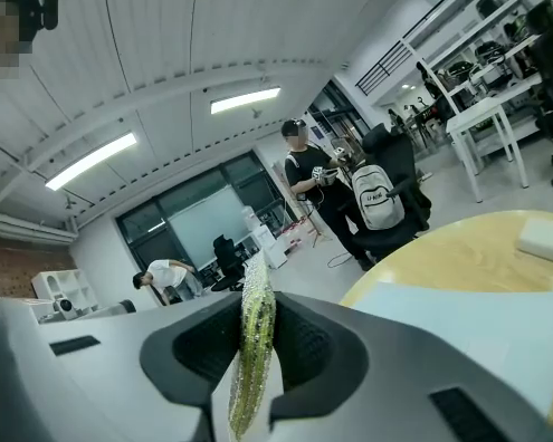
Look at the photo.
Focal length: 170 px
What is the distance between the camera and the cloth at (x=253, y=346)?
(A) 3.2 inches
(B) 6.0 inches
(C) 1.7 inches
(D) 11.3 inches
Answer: (A) 3.2 inches
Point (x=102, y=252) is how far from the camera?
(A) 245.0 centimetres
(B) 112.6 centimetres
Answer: (A) 245.0 centimetres
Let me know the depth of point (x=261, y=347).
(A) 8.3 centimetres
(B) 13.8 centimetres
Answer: (A) 8.3 centimetres
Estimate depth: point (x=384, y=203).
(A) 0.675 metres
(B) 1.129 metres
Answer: (B) 1.129 metres
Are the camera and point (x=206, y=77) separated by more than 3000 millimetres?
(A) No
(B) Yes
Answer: (A) No
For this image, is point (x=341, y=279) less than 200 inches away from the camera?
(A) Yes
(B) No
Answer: (A) Yes
